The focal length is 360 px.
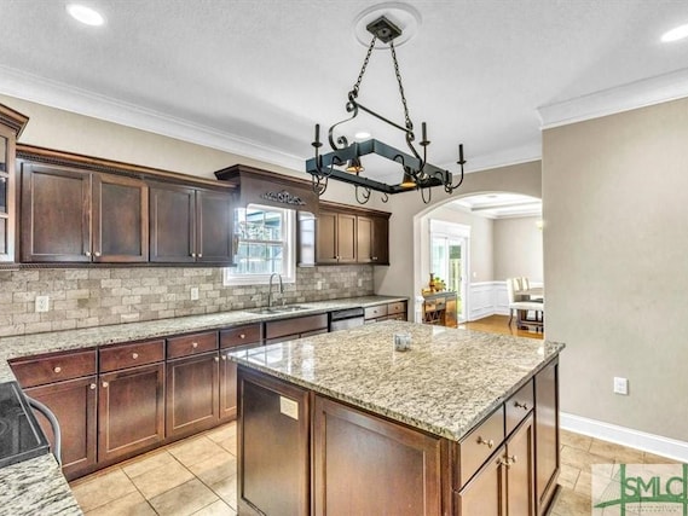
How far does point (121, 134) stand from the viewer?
9.88ft

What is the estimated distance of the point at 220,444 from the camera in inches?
111

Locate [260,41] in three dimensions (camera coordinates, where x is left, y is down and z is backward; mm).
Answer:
(510, -1313, -2169)

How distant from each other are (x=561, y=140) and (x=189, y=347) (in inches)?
143

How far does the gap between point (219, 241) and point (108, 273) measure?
0.96 m

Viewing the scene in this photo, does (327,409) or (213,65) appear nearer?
(327,409)

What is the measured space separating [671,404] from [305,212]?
11.9 ft

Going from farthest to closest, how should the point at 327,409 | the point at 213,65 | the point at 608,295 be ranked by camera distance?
the point at 608,295, the point at 213,65, the point at 327,409

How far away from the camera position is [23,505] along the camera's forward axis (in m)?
0.71

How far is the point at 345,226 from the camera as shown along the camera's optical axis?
16.4ft

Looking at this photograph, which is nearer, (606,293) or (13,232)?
(13,232)

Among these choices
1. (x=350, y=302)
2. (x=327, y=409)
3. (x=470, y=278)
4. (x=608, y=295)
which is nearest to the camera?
(x=327, y=409)

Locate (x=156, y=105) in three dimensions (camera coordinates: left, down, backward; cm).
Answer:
(160, -129, -300)

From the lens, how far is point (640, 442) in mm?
2914

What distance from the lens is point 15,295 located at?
95.5 inches

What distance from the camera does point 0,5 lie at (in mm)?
1808

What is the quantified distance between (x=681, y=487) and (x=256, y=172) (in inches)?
158

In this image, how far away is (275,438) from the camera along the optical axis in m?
1.75

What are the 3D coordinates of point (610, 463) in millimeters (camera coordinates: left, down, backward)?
(-1922, 1490, -2704)

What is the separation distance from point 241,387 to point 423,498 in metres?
1.08

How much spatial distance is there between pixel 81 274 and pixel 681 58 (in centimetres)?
457

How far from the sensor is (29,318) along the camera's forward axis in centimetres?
249

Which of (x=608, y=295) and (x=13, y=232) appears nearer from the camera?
(x=13, y=232)
